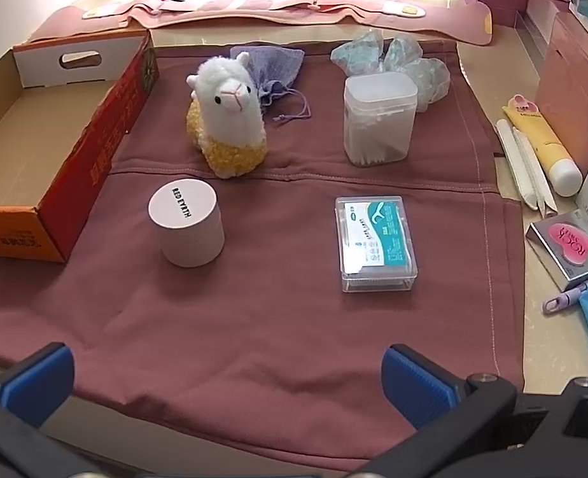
**Question:** Could you estimate how far pixel [154, 121] is from the camera in millimeters?
**Answer:** 507 mm.

**Question:** Based on this photo, what's the distance between pixel [428, 76] and pixel [440, 135] in millimeters?
**Answer:** approx 71 mm

**Question:** If I'm looking through this camera, how far away is pixel [440, 135] in millimeters?
**Answer:** 480 mm or so.

